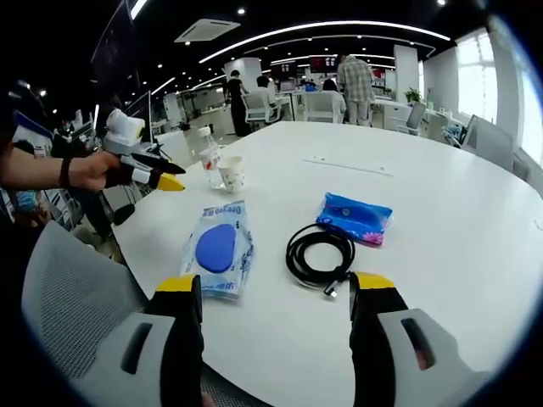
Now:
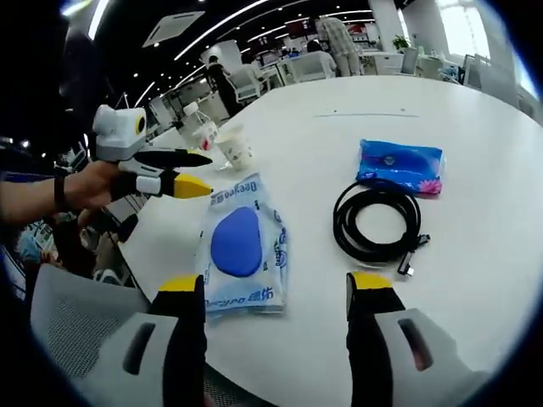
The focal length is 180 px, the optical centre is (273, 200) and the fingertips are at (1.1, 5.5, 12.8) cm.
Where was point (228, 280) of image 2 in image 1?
[204, 273]
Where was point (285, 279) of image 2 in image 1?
[244, 279]
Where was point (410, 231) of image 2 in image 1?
[342, 267]
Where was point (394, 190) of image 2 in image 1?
[341, 235]
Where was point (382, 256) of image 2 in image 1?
[316, 279]
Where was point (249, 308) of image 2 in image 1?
[215, 292]
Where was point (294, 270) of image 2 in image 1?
[252, 275]
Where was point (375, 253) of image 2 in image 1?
[311, 276]
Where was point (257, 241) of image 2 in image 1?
[231, 250]
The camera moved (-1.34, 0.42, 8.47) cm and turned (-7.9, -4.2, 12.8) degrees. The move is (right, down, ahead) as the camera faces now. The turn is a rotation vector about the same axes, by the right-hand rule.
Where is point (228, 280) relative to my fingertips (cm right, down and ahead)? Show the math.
In image 1: (204, 273)
Lens distortion: too large to triangulate
Depth ~ 19.1 cm
Right of the camera ~ -5.3 cm
Down from the camera ~ 9.3 cm
From the fingertips = (right, down, depth) - fingertips = (-5.3, 9.3, 19.1) - (1.1, 5.5, 12.8) = (-6.4, 3.8, 6.3) cm
Between the fingers? no
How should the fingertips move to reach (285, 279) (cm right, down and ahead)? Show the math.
In image 1: (244, 279)
Lens distortion: too large to triangulate
Depth ~ 17.6 cm
Right of the camera ~ 1.2 cm
Down from the camera ~ 8.2 cm
From the fingertips = (right, down, depth) - fingertips = (1.2, 8.2, 17.6) - (1.1, 5.5, 12.8) = (0.1, 2.7, 4.8) cm
Between the fingers? no
